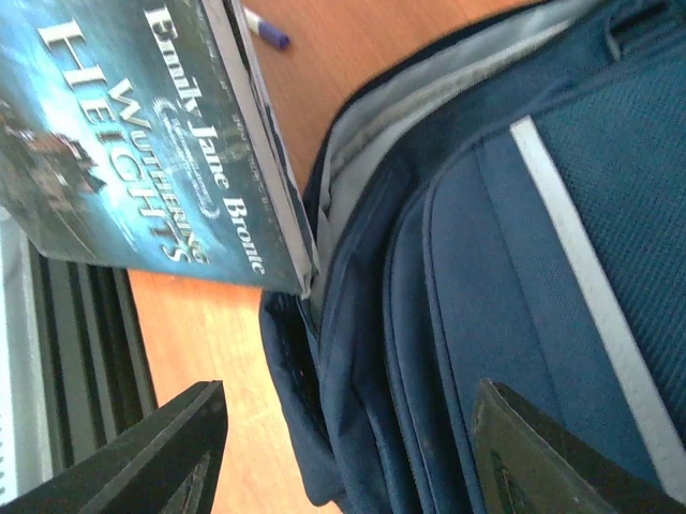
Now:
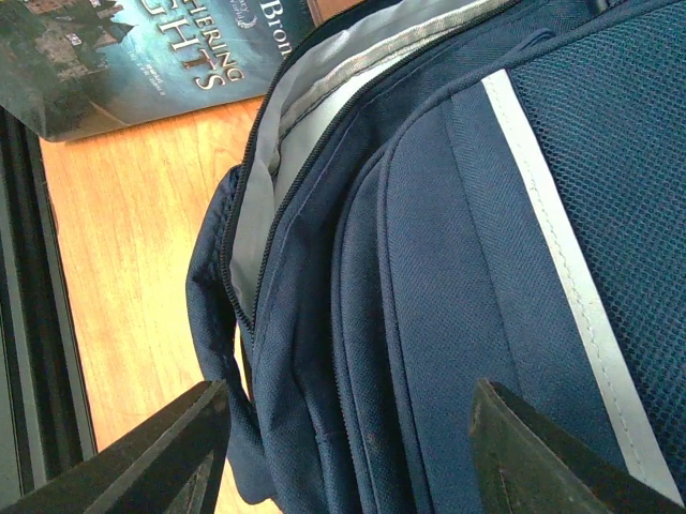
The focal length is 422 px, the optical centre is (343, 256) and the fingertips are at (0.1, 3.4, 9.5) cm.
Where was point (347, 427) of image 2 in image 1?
[403, 433]
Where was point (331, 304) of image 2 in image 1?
[384, 327]
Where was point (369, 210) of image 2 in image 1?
[414, 244]
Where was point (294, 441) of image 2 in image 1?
[358, 446]
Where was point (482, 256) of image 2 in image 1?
[518, 283]
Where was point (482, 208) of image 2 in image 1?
[516, 241]
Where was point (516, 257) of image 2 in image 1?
[547, 284]
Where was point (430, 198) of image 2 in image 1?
[469, 232]
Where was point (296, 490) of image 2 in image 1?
[362, 490]
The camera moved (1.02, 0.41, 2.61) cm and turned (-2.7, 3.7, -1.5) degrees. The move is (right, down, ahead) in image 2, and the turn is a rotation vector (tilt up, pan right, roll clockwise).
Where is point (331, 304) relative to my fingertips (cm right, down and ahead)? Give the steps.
Same point in image 1: (384, 327)
Lens distortion: small
Without the rotation = (384, 327) rotated by (2.7, -3.7, 1.5) degrees = (355, 307)
Parallax in x = 355 - 331 = 24 px
Pixels from centre = 355 - 343 = 12 px
Depth = (focal length * move right - pixels from centre * move ahead) / parallax = (422 * 1.02 - 12 * 2.61) / 24 = (430.44 - 31.32) / 24 = 399.12 / 24 = 16.6 cm
Right of the camera = (x - centre x) * depth / focal length = (331 - 343) * 16.6 / 422 = -0.5 cm
Down from the camera = (y - centre y) * depth / focal length = (304 - 256) * 16.6 / 422 = 1.9 cm
Offset = (right, down, depth) - fingertips = (-0.5, 1.9, 16.6) - (0.1, 3.4, 9.5) = (-0.6, -1.5, 7.1) cm
Is that point where the fingertips would close? no
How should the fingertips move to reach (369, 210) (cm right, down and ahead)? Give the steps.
Same point in image 1: (414, 244)
Lens distortion: small
Without the rotation = (414, 244) rotated by (2.7, -3.7, 1.5) degrees = (387, 226)
Parallax in x = 387 - 369 = 18 px
Pixels from centre = 387 - 343 = 44 px
Depth = (focal length * move right - pixels from centre * move ahead) / parallax = (422 * 1.02 - 44 * 2.61) / 18 = (430.44 - 114.84) / 18 = 315.6 / 18 = 17.5 cm
Right of the camera = (x - centre x) * depth / focal length = (369 - 343) * 17.5 / 422 = 1.1 cm
Down from the camera = (y - centre y) * depth / focal length = (210 - 256) * 17.5 / 422 = -1.9 cm
Offset = (right, down, depth) - fingertips = (1.1, -1.9, 17.5) - (0.1, 3.4, 9.5) = (1.0, -5.3, 8.0) cm
Is that point where the fingertips would close? no
